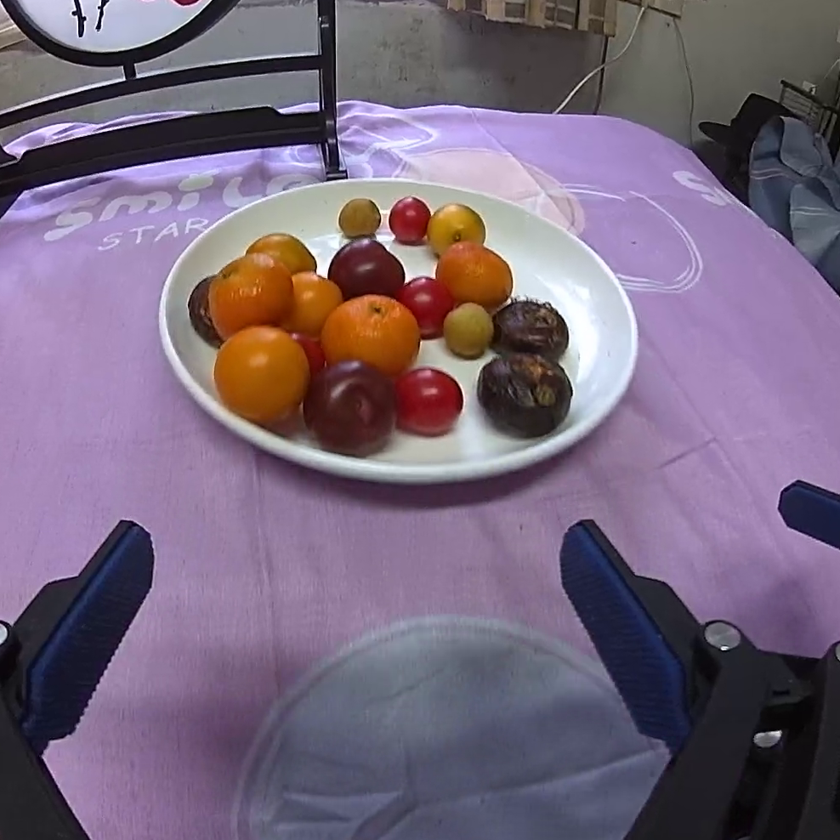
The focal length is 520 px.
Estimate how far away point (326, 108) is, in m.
0.390
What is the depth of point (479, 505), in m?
0.214
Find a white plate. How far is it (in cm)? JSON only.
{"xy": [606, 302], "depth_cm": 27.3}
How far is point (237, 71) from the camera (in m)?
0.374
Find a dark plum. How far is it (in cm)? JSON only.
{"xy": [351, 408], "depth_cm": 20.0}
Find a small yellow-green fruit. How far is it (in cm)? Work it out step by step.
Pixel: (468, 329)
Edge pixels: (468, 303), (468, 360)
Size in the image = 360 - 303 = 57 px
Physical size ≈ 2.9 cm
Distance from the camera = focal length × physical size / size in the image = 520 × 2.9 / 57 = 26.5 cm
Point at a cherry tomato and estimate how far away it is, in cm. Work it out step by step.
Pixel: (429, 401)
Edge pixels: (427, 367), (432, 436)
Size in the image = √((432 - 427)² + (436 - 367)²) = 69 px
Physical size ≈ 3.0 cm
Distance from the camera = focal length × physical size / size in the image = 520 × 3.0 / 69 = 22.6 cm
